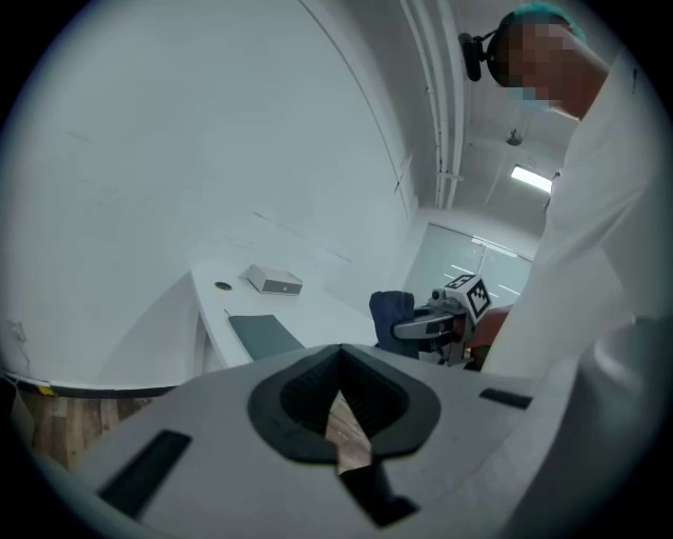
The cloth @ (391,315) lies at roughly 23 centimeters from the camera.
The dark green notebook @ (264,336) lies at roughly 37 centimeters from the camera.
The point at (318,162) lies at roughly 81 centimeters from the camera.
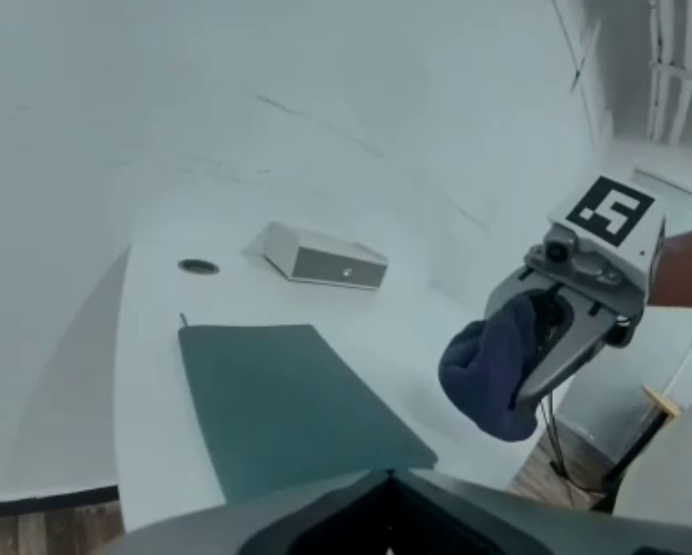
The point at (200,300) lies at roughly 34 centimeters from the camera.
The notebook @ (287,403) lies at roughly 20 centimeters from the camera.
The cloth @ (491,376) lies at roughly 13 centimeters from the camera.
